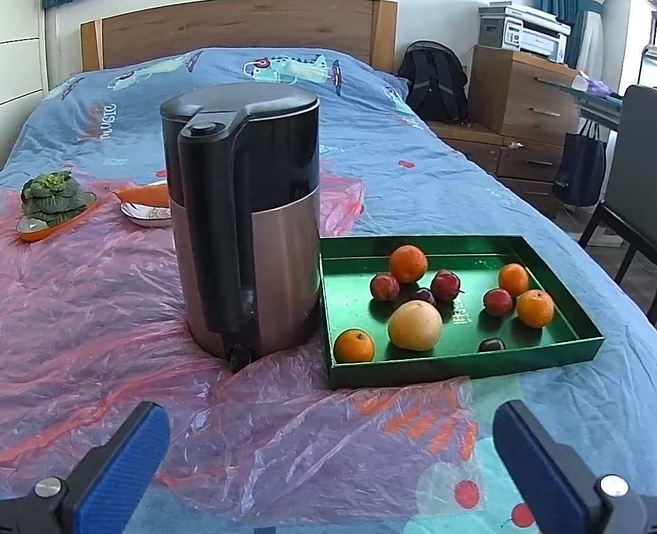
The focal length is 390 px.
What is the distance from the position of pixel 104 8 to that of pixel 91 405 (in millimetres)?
2011

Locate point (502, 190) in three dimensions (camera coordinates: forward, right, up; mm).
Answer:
(786, 384, 173)

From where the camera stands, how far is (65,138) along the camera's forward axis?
1044 mm

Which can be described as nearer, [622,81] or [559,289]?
[559,289]

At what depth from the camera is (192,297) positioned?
34.5 cm

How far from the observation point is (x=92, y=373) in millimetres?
313

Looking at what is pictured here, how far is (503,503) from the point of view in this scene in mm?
227

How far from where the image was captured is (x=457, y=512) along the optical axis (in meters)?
0.224

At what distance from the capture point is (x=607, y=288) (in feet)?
1.487

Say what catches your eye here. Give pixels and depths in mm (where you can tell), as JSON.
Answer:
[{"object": "plastic sheet", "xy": [60, 322], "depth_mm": 369}, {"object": "tray", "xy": [468, 367], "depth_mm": 323}, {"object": "kettle", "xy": [245, 222]}, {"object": "large fruit", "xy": [415, 326], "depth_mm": 352}]

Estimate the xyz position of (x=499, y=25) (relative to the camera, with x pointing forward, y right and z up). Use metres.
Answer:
(1.462, 0.811, 1.173)

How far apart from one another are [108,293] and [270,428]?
276mm

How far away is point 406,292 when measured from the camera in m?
0.443

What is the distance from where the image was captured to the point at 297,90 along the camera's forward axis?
29.4 cm

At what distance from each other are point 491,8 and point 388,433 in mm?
2029

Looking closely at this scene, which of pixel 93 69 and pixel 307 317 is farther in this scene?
pixel 93 69

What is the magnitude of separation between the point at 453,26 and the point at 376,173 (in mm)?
1459

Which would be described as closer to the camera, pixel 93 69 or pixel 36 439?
pixel 36 439
